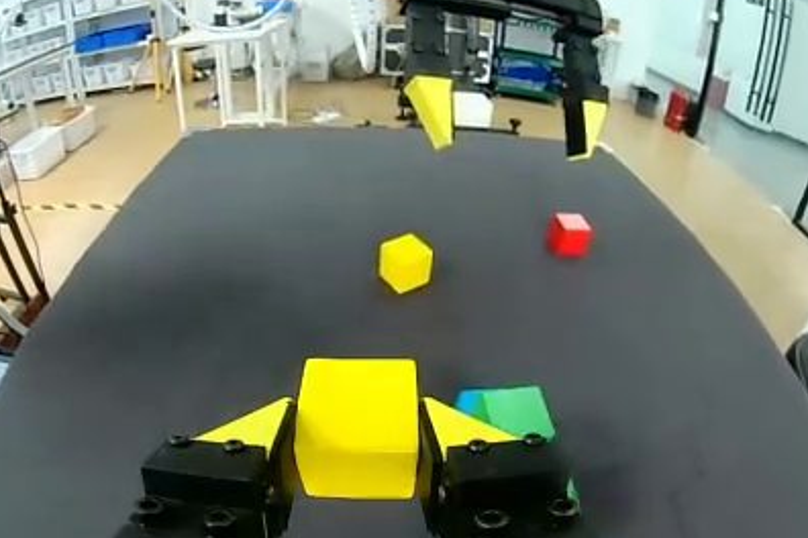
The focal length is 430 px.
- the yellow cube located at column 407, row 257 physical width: 4 cm
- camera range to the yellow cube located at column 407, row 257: 33 cm
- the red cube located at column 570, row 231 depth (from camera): 37 cm
